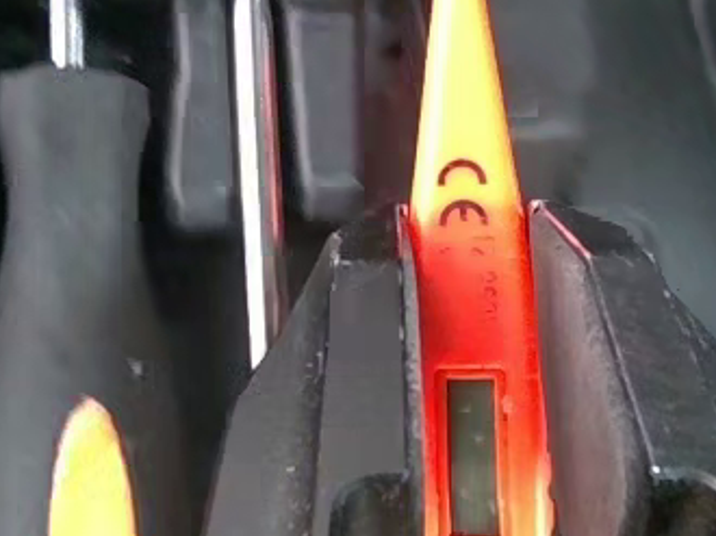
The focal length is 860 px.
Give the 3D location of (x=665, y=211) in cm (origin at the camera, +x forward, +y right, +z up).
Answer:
(13.3, 4.8, 0.9)

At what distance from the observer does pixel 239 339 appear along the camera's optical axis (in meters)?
0.11

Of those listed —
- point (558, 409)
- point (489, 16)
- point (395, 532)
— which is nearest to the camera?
point (395, 532)

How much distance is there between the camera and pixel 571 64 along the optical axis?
4.48 inches

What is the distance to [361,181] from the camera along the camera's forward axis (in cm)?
11.2

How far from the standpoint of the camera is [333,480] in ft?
0.20

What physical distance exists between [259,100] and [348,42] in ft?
0.05

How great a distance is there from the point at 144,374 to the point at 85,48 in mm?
42

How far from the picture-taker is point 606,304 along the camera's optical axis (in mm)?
76

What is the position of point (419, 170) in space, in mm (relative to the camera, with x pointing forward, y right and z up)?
(99, 7, 11)

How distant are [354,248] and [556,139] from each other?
3.8 centimetres

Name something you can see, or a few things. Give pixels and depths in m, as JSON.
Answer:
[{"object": "slim orange tester screwdriver", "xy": [463, 211], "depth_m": 0.097}, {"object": "black-and-orange-handled screwdriver", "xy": [55, 361], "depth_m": 0.096}]

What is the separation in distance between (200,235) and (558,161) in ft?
0.16

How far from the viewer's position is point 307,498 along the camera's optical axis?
6.2cm

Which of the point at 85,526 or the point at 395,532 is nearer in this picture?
the point at 395,532

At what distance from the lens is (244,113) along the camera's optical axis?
10.8 cm

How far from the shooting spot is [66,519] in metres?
0.09

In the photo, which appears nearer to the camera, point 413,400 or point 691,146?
point 413,400
